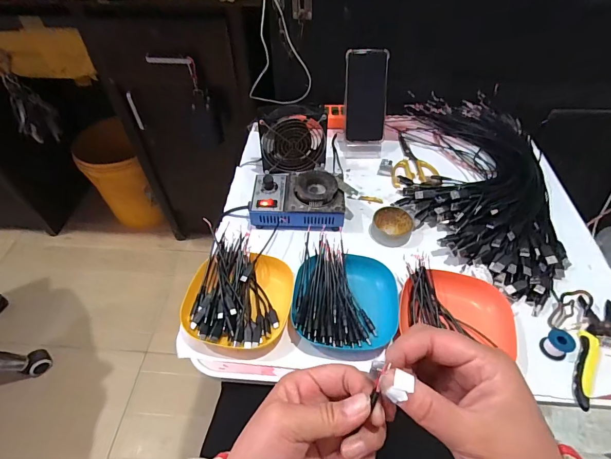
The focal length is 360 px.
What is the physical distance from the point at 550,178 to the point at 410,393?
0.608m

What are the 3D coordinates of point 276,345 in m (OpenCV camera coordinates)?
(-0.036, 0.147, 0.459)

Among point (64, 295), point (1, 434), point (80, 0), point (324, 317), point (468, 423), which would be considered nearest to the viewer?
point (468, 423)

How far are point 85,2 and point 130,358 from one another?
818 millimetres

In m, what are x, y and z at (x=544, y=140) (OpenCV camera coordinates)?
(0.528, -0.197, 0.794)

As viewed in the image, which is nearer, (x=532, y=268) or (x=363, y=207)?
(x=532, y=268)

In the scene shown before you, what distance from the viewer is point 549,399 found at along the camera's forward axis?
420 mm

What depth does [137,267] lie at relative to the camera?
116.0 centimetres

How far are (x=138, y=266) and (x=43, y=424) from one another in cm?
47.2

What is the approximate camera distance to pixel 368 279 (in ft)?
1.661

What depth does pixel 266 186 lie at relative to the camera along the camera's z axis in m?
0.590

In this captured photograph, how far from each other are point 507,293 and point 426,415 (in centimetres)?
36.2

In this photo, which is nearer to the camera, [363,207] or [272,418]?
[272,418]

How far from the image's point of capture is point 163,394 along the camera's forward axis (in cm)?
92.4

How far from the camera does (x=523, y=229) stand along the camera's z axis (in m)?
0.533

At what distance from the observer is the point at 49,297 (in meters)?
1.095

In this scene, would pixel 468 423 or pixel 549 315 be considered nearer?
pixel 468 423

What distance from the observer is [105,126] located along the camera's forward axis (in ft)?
3.872

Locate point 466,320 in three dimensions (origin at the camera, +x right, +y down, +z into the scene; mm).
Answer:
(213, 120, 476)

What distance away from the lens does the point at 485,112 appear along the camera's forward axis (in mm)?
726

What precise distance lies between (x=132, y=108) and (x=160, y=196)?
317 mm

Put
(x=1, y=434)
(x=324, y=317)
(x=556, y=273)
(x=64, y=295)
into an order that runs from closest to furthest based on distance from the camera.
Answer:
(x=324, y=317)
(x=556, y=273)
(x=1, y=434)
(x=64, y=295)

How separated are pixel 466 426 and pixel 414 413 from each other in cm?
2.9
